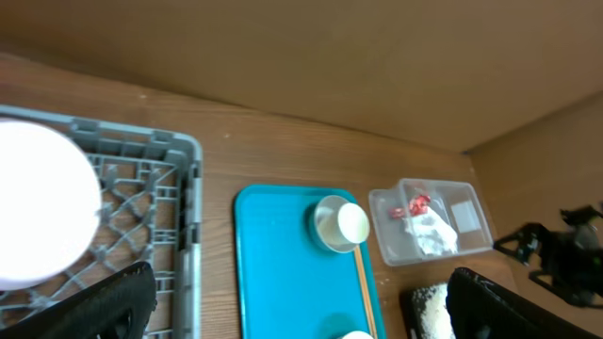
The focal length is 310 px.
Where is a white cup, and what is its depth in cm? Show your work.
Pixel: (344, 227)
Edge pixels: (322, 238), (367, 216)
Span in pixels = √((367 − 322)² + (238 − 216)²) = 50 px
True span ≈ 9.9 cm
Depth = focal length × true span / span in pixels = 310 × 9.9 / 50 = 61.4 cm
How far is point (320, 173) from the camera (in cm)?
71.6
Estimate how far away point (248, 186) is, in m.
0.58
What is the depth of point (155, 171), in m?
0.49
